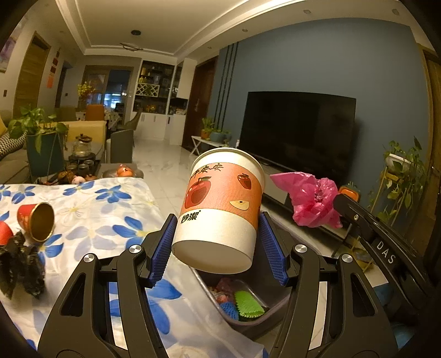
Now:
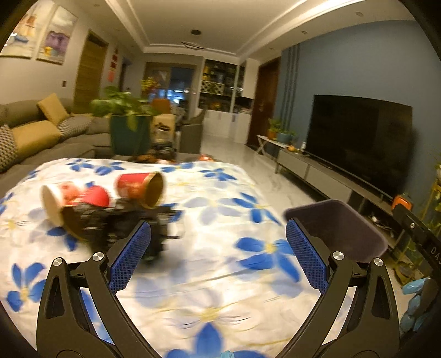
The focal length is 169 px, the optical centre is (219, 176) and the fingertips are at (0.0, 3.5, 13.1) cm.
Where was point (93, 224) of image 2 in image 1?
out of view
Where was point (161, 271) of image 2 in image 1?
[44, 308]
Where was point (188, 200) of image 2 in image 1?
[71, 231]
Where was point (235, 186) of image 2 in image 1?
[124, 207]
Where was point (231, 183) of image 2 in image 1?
[121, 204]
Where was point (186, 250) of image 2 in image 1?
[60, 289]
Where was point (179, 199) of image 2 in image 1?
[66, 228]
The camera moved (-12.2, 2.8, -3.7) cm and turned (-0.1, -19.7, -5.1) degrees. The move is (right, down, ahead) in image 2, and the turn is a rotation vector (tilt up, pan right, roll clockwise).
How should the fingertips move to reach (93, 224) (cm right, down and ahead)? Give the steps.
Same point in image 1: out of view, so can't triangulate
Depth by eye ≈ 14.7 cm
Right of the camera ≈ -14.3 cm
Down from the camera ≈ 5.5 cm
From the fingertips = (right, down, depth) - fingertips = (-14.3, 5.5, 14.7) - (0.0, 3.5, 13.1) = (-14.3, 2.0, 1.6) cm
Is that point where the fingertips would close? no
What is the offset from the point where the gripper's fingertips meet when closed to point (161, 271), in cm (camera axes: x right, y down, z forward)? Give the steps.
Same point in image 1: (44, 308)
Lens distortion: too large to triangulate
Depth by eye ≈ 16.5 cm
Right of the camera ≈ -6.7 cm
Down from the camera ≈ 11.1 cm
From the fingertips = (right, down, depth) - fingertips = (-6.7, 11.1, 16.5) - (0.0, 3.5, 13.1) = (-6.7, 7.6, 3.4) cm
Is that point where the fingertips would close? no
